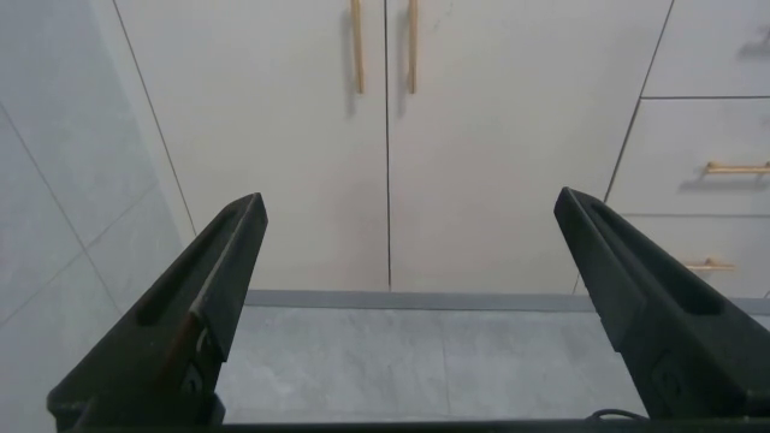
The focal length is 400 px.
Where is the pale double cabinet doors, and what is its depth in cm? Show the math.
Position in the image: (505, 143)
Edge pixels: (167, 146), (620, 146)
Span in pixels = 620 - 167 = 453 px
Actual span ≈ 80.0 cm
Depth = focal length × actual span / span in pixels = 400 × 80.0 / 453 = 70.6 cm
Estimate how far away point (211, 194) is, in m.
0.758
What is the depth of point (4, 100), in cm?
45.4
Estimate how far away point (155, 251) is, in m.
0.737
